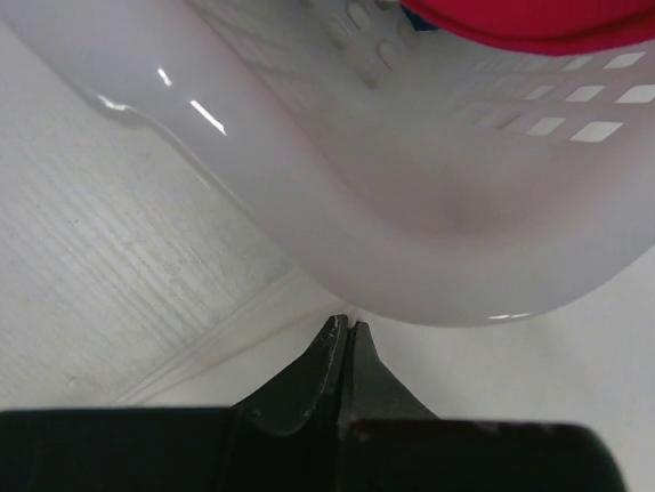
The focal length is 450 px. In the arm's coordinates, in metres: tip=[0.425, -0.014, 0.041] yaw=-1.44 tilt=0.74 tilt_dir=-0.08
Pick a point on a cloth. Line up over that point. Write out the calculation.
Cloth: pixel (549, 27)
Where the gripper would land: (339, 312)
Gap right in the image ≈ 0.024 m
Gap up in the image ≈ 0.070 m
Image right, in the arm's axes = (cos(yaw), sin(yaw)) = (cos(-1.44), sin(-1.44)) = (0.130, -0.991)
Image up, in the arm's axes = (-sin(yaw), cos(yaw)) = (0.991, 0.130)
Move = gap right · image right + gap up · image up = 0.024 · (0.130, -0.991) + 0.070 · (0.991, 0.130) = (0.072, -0.015) m
New position = tip + move = (0.425, -0.014) + (0.072, -0.015) = (0.497, -0.029) m
Distance to move = √(0.072² + (-0.015)²) = 0.074 m
Lined up before moving (within 0.02 m)? 0.074 ≥ 0.02, so no
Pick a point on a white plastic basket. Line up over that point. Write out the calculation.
White plastic basket: pixel (587, 151)
Where the gripper would land: (339, 312)
Gap right in the image ≈ 0.031 m
Gap up in the image ≈ 0.050 m
Image right, in the arm's axes = (cos(yaw), sin(yaw)) = (cos(-1.44), sin(-1.44)) = (0.130, -0.991)
Image up, in the arm's axes = (-sin(yaw), cos(yaw)) = (0.991, 0.130)
Move = gap right · image right + gap up · image up = 0.031 · (0.130, -0.991) + 0.050 · (0.991, 0.130) = (0.054, -0.024) m
New position = tip + move = (0.425, -0.014) + (0.054, -0.024) = (0.479, -0.038) m
Distance to move = √(0.054² + (-0.024)²) = 0.059 m
Lined up before moving (within 0.02 m)? 0.059 ≥ 0.02, so no
